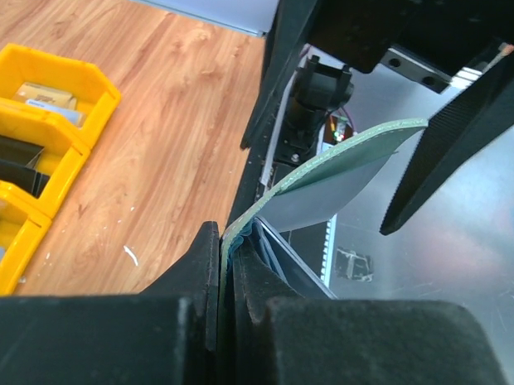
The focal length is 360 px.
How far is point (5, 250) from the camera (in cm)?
45.3
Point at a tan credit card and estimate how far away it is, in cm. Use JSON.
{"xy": [31, 91], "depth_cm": 58.9}
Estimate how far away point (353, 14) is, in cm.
17.0
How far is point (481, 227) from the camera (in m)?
0.598
